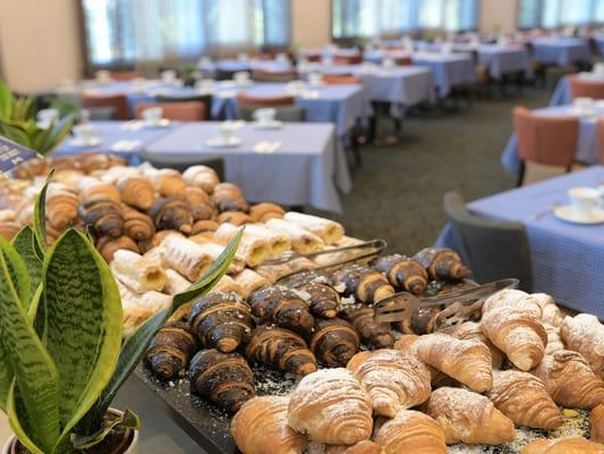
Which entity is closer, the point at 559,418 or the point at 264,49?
the point at 559,418

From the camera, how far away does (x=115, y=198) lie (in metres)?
1.62

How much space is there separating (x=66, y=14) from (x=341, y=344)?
6.49m

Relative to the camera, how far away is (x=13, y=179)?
2139mm

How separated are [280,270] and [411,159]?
180 inches

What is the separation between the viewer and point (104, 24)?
7.15 meters

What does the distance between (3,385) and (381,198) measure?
401 cm

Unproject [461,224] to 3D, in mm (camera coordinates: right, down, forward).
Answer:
(463, -8, 1953)

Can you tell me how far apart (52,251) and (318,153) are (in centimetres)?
235

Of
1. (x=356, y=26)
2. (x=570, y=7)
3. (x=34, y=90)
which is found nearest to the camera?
(x=34, y=90)

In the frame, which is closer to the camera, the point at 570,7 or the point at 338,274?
the point at 338,274

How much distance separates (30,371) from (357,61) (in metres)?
7.28

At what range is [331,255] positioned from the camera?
1357 millimetres

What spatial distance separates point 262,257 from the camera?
1.35 metres

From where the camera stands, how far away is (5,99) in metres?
2.64

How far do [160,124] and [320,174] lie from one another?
44.9 inches

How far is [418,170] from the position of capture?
535 cm

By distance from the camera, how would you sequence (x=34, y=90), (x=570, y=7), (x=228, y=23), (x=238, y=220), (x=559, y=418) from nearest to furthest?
(x=559, y=418)
(x=238, y=220)
(x=34, y=90)
(x=228, y=23)
(x=570, y=7)

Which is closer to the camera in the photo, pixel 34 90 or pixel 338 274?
pixel 338 274

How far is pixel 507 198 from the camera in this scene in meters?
2.28

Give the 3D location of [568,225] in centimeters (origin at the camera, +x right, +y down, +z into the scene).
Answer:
(79, -1, 199)

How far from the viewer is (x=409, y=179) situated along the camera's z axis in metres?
5.08

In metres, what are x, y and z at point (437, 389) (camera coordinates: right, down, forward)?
(0.17, 0.21, 0.86)
